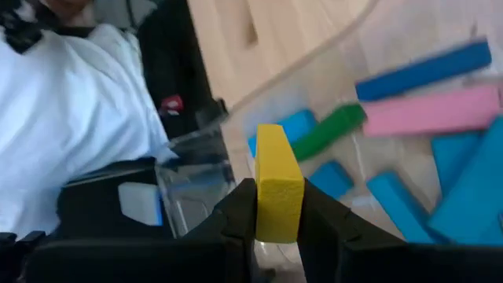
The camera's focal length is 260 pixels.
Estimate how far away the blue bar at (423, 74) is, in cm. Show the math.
Real span ~ 1.5 cm
Opposite edges: (419, 61), (427, 84)
Span in pixels = sqrt((427 - 419)**2 + (84 - 61)**2) = 24 px
Depth = focal length * real span / span in pixels = 260 * 1.5 / 24 = 16.2 cm
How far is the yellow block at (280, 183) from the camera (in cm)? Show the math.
Real span ~ 1.6 cm
Opposite edges: (256, 183), (304, 183)
Span in pixels = 304 - 256 = 48 px
Depth = focal length * real span / span in pixels = 260 * 1.6 / 48 = 8.7 cm
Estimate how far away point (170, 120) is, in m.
0.659
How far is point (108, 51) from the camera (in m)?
0.678
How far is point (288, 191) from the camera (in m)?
0.086
